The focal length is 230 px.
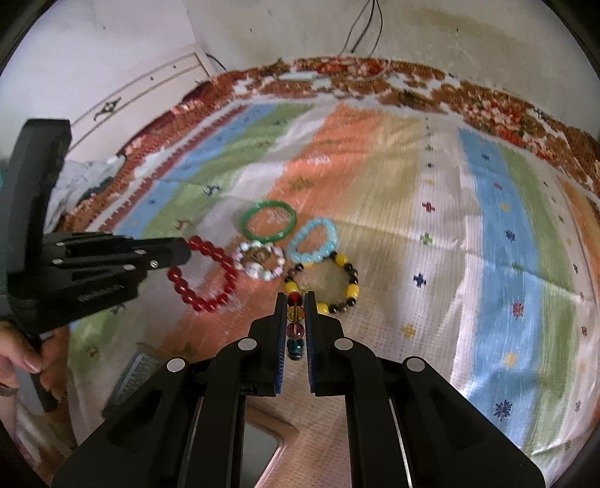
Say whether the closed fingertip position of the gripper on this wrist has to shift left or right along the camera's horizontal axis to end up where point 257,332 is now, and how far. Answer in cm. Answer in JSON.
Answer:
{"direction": "left", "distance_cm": 1.8}

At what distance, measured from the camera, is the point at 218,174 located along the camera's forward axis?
393 millimetres

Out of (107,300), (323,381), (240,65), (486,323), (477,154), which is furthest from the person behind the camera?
(240,65)

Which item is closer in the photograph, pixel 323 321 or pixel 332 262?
pixel 323 321

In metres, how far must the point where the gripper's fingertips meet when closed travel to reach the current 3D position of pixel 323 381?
0.066

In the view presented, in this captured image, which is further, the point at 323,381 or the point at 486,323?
the point at 486,323

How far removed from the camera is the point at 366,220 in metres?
0.279

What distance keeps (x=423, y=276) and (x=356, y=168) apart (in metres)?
0.207

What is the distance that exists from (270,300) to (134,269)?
151 millimetres

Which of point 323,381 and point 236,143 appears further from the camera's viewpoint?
point 236,143

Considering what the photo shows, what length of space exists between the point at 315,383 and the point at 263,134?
19.94 inches

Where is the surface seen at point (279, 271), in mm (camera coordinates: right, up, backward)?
(-21, -28, -252)

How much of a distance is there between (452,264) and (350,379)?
0.739 ft

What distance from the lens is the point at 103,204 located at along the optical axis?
0.425m

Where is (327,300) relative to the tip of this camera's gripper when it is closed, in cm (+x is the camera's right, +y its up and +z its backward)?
(2.8, -1.9, -9.9)

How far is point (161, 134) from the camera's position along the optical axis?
61.3 cm

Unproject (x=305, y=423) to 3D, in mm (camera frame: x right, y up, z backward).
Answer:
(5, -152, -155)

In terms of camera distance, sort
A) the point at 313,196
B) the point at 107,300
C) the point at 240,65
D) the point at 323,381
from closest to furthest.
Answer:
the point at 323,381 → the point at 107,300 → the point at 313,196 → the point at 240,65

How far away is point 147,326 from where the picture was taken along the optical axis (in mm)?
223

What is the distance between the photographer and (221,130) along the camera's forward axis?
0.532 m

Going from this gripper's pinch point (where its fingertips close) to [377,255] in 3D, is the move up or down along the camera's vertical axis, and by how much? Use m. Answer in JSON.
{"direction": "up", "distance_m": 0.026}

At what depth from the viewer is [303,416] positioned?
0.159 meters

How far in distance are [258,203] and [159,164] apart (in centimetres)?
36.8

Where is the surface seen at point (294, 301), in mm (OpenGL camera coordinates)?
(-2, -30, -122)

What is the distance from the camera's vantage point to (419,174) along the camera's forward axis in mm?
321

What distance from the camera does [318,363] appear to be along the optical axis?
7.1 cm

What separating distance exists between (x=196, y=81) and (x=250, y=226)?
1077 millimetres
